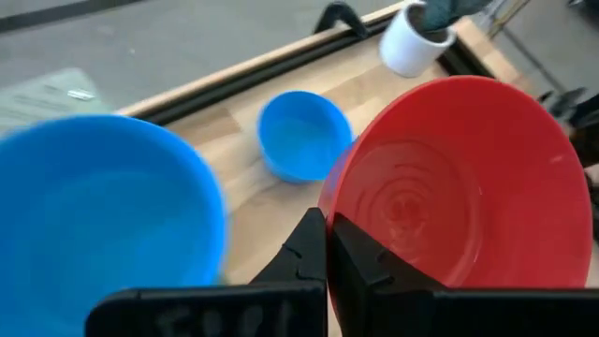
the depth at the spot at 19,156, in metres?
0.142 m
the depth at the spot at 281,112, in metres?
0.385 m
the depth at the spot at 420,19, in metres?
0.467 m
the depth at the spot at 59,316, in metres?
0.144 m
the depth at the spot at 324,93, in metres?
0.453 m
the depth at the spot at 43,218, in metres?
0.164 m
